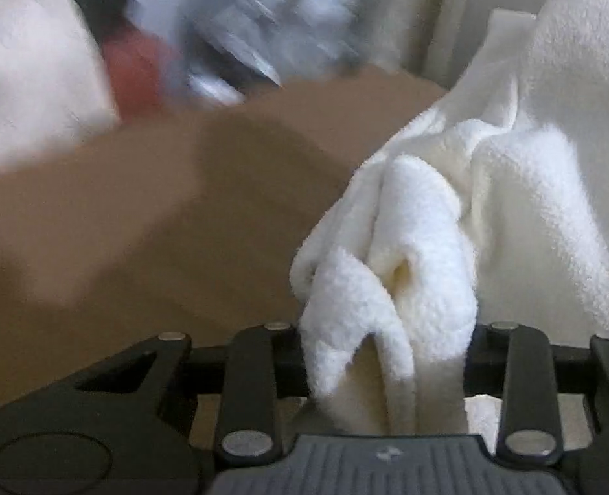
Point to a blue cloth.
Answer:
No blue cloth in view.
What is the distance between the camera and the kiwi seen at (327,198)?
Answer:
No kiwi visible.
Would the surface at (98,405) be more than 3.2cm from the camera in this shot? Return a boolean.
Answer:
True
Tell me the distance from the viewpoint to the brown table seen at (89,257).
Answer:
Approximately 34.2cm.
